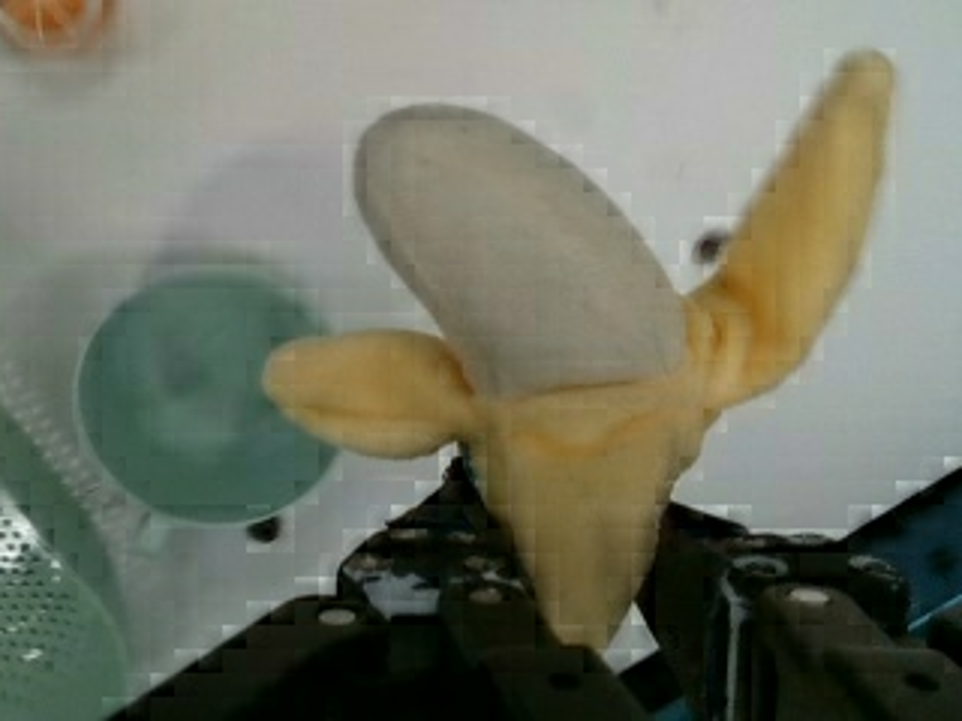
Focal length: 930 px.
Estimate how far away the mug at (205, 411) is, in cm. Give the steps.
Actual span ~ 11.8 cm
Endpoints: (192, 275), (216, 521)
Span in pixels = sqrt((216 - 192)**2 + (521 - 275)**2) = 247 px
Distance = focal length * actual span / span in pixels = 930 * 11.8 / 247 = 44.4 cm
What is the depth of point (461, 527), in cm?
14.6
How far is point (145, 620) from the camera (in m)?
0.466
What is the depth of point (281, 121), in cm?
44.7
